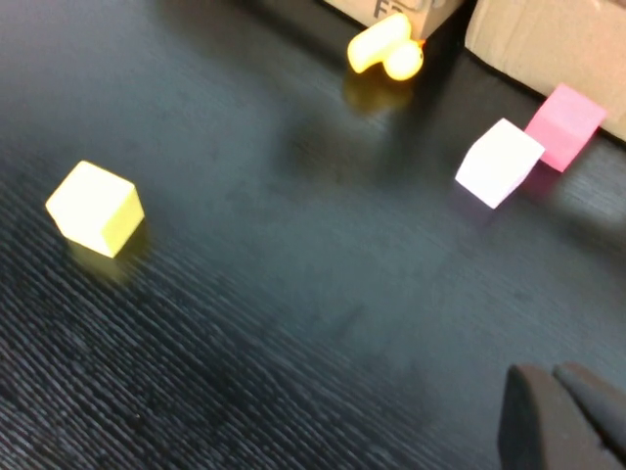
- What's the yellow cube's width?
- 4.9 cm.
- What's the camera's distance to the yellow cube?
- 33.4 cm.
